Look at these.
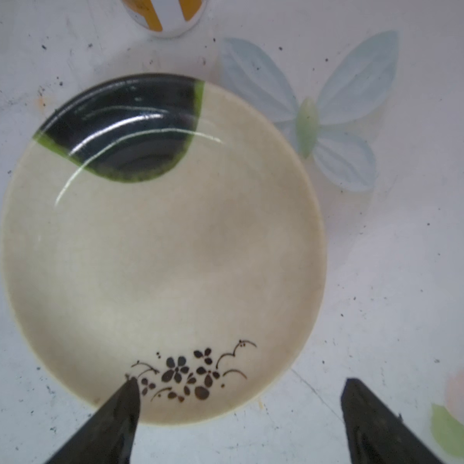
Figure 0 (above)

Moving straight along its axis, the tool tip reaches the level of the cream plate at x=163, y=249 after 63 millimeters.
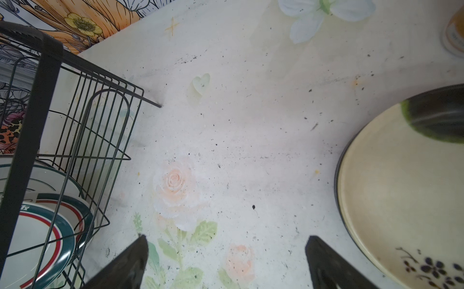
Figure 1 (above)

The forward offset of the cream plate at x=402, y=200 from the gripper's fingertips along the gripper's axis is 45 millimeters.
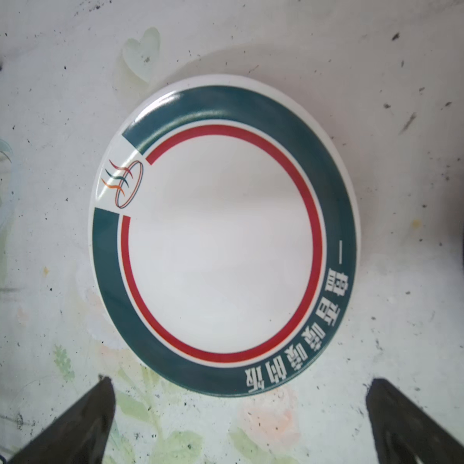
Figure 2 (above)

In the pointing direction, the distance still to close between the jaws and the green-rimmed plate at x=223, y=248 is 83 millimeters.
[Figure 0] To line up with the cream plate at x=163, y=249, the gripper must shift left.
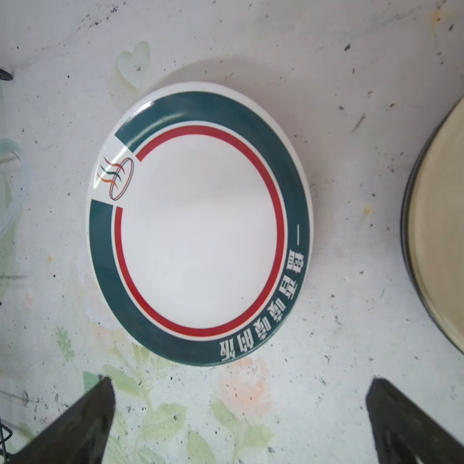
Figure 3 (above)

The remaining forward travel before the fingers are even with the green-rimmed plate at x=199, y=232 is 108 millimeters.
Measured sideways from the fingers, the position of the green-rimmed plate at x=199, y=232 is 28 millimeters left.
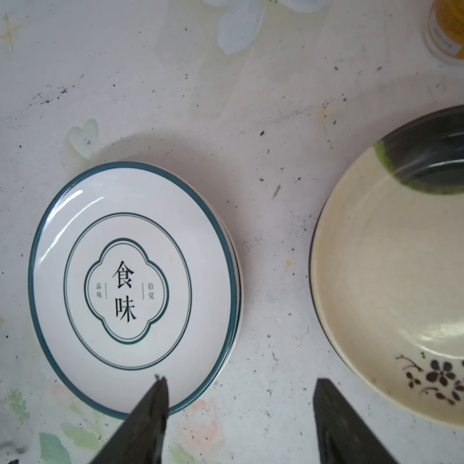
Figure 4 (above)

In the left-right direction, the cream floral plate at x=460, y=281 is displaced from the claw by 123 millimeters right.
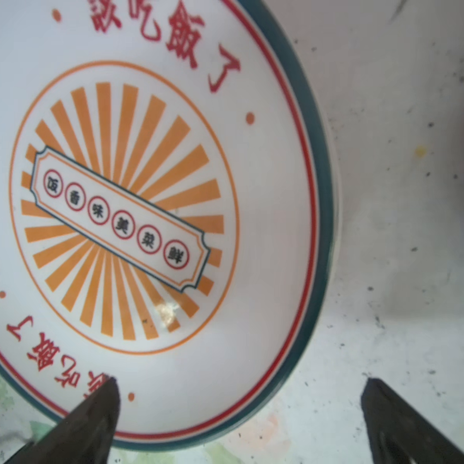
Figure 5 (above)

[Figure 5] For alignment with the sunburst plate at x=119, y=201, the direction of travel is left.
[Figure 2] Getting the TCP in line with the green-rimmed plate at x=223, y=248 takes 10 millimeters left and 13 millimeters up.
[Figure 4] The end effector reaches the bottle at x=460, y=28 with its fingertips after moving 121 millimeters right, 123 millimeters up and 113 millimeters forward.
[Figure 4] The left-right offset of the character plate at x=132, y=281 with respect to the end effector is 85 millimeters left.
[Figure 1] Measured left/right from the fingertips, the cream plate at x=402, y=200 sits 152 millimeters right.
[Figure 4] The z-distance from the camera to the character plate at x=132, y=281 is 206 millimeters.
